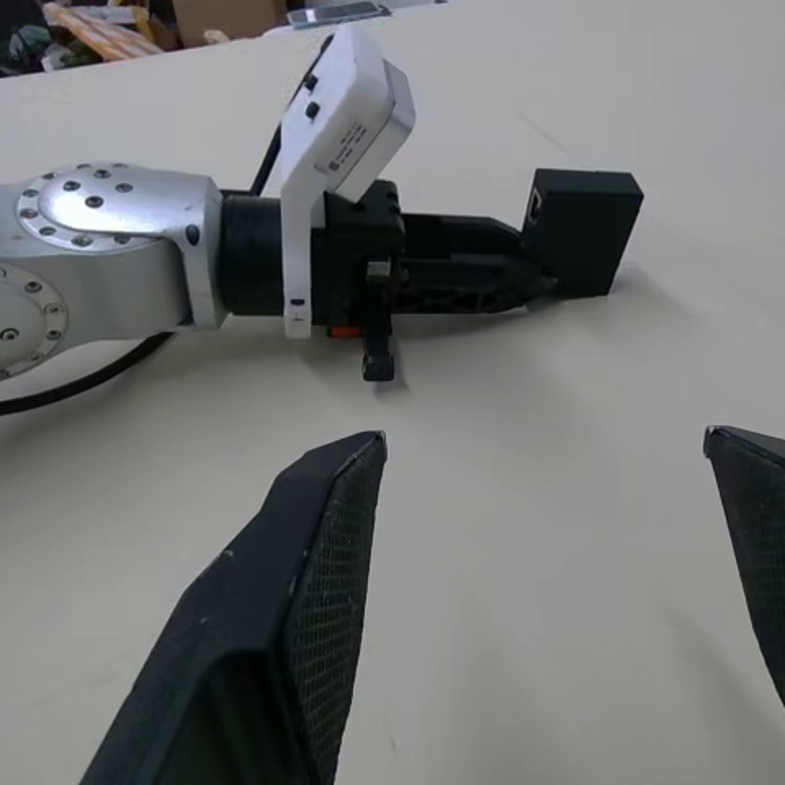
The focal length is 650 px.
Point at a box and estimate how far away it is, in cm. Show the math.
Position in the image: (587, 229)
Edge pixels: (565, 296), (592, 171)
Apparent size = √((592 - 565)² + (296 - 171)²) = 128 px
Real size ≈ 5.6 cm
Depth = focal length · real size / apparent size = 650 · 5.6 / 128 = 28.4 cm
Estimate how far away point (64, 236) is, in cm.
21.7
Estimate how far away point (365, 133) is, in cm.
20.6
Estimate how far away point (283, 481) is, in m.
0.078
